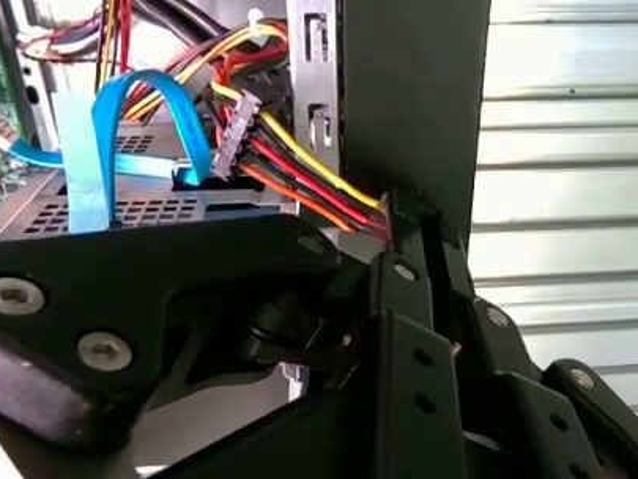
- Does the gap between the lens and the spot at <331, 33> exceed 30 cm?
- no
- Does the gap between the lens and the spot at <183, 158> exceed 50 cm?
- no
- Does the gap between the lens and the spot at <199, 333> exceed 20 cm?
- no
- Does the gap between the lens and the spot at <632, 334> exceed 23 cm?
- yes
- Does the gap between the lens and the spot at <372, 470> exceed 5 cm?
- yes
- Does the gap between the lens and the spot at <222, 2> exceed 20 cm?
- yes
